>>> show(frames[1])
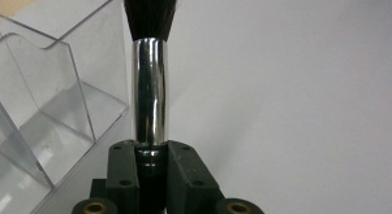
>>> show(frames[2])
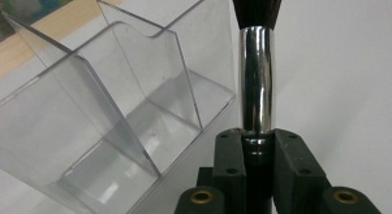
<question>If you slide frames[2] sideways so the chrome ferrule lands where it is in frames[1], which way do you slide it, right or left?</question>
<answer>left</answer>
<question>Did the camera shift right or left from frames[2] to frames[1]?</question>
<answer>right</answer>
